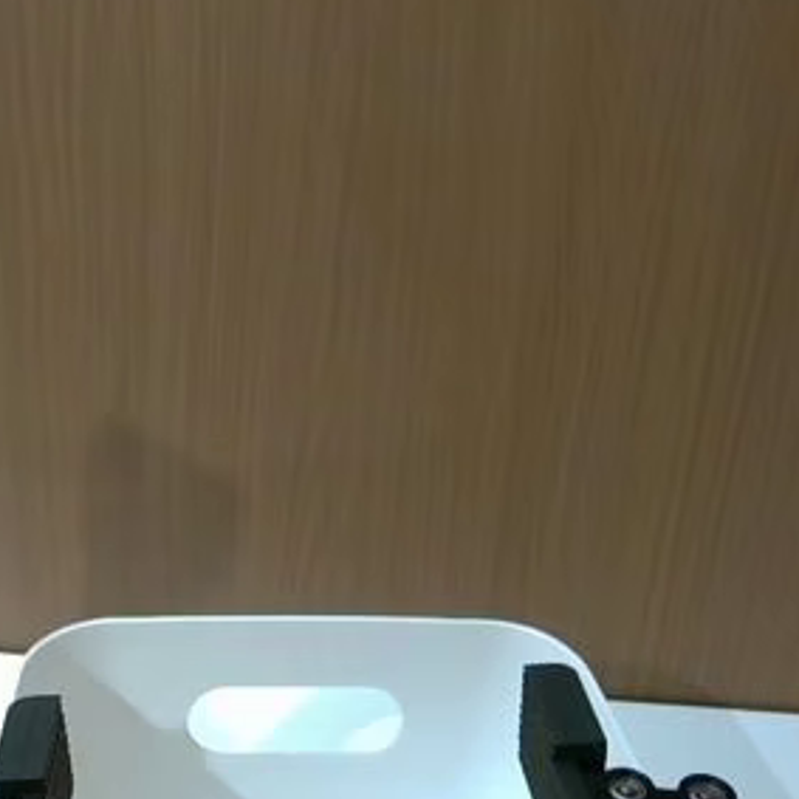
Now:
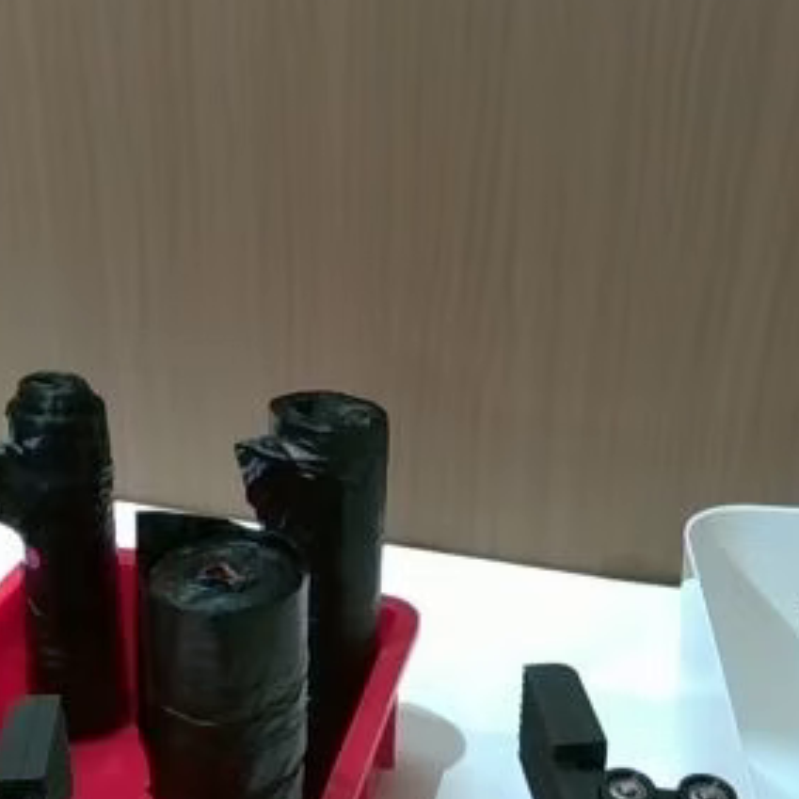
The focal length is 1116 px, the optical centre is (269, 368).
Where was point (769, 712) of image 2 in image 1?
out of view
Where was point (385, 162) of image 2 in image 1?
out of view
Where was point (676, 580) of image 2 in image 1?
hidden
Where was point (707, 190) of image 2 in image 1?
[110, 242]
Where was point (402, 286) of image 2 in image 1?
out of view
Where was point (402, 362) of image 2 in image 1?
out of view
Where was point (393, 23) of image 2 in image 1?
out of view
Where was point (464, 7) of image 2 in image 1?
out of view
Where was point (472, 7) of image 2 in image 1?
out of view
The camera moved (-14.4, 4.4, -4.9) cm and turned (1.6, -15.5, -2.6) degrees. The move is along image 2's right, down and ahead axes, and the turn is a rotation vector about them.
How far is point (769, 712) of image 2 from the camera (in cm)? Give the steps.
Same point in image 1: out of view, so can't triangulate
Estimated depth: about 46.3 cm
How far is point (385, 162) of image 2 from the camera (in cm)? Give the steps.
Same point in image 1: out of view, so can't triangulate
Estimated depth: about 57.4 cm
